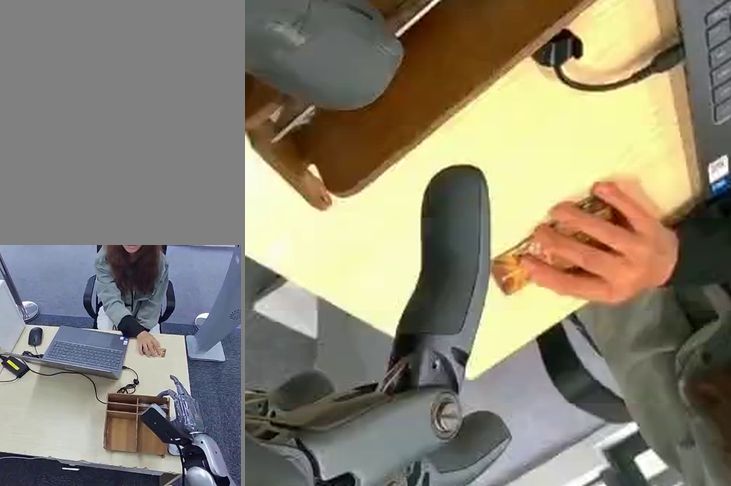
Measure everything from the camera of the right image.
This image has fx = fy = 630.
### Which is farther away in this picture, the point at [536, 99] or the card near [514, 269]?
The card near [514, 269]

### Judging from the image, how far is the card near [514, 269] from the point at [454, 18] (meters)? Roughly is fine.
0.34 m

### Which one is less deep in the scene, the point at [721, 362] or the point at [634, 16]?
The point at [634, 16]

### Give the depth of the point at [727, 263] relative to the camera. Measure in meters. Roughly is fine.
0.54 m

### The point at [454, 18] — depth (meters)? Roughly is fine.
0.20 m

